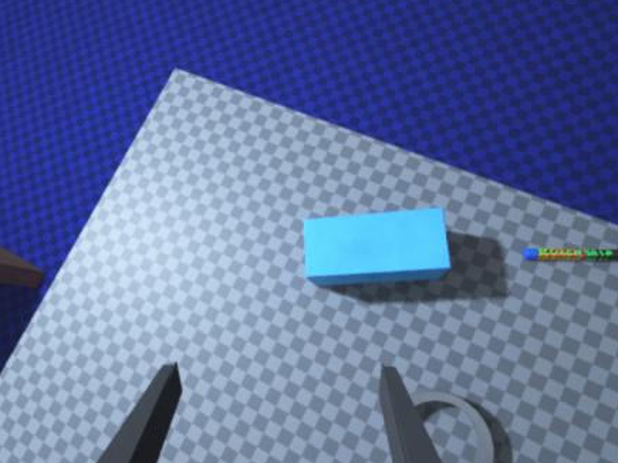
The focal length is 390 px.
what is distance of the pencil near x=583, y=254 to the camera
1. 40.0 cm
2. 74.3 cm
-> 1. 40.0 cm
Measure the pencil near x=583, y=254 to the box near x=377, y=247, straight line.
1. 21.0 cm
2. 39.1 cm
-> 1. 21.0 cm
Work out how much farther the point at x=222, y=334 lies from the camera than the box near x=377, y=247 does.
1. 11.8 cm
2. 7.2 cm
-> 2. 7.2 cm
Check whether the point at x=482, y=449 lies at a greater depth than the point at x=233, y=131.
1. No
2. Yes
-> 1. No
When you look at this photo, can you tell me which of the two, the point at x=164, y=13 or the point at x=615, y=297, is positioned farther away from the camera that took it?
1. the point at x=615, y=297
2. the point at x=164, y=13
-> 2. the point at x=164, y=13
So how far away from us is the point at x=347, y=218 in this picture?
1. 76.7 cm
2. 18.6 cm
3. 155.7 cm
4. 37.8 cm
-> 4. 37.8 cm
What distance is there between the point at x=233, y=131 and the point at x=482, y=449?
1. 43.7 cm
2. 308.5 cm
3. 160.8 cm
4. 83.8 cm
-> 1. 43.7 cm
